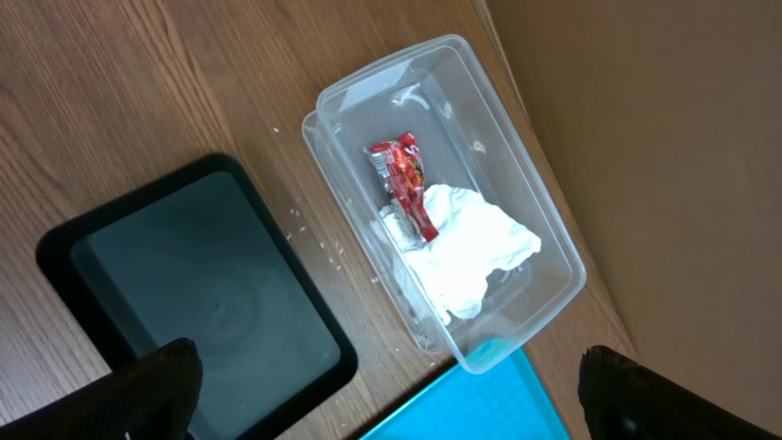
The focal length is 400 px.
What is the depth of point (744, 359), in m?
0.458
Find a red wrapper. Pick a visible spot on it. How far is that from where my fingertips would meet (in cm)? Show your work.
Where the fingertips would meet: pixel (388, 362), depth ≈ 9.5 cm
Red wrapper: pixel (395, 154), depth ≈ 46.9 cm
Ahead = object depth - fingertip depth = 46.9 - 9.5 = 37.4 cm
Right of the fingertips ≈ 0.4 cm
Down from the fingertips ≈ -11.3 cm
Distance = √(ahead² + right² + down²) = √(37.4² + 0.4² + (-11.3)²) = 39.1 cm
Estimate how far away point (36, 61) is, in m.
0.376
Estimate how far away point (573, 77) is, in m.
0.498
